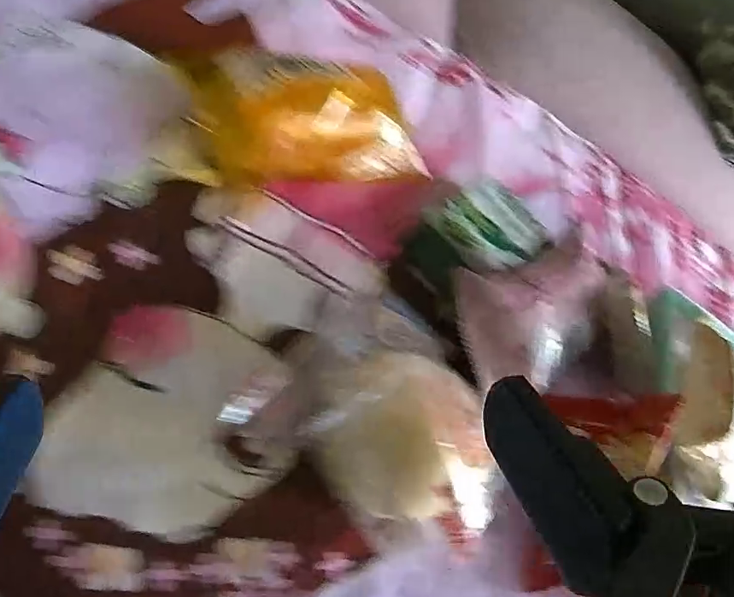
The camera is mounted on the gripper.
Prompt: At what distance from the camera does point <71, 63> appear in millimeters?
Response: 183 mm

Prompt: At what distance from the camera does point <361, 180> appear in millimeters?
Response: 233 mm

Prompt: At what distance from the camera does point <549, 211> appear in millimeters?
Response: 297 mm

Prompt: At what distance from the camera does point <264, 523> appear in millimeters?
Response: 154 mm

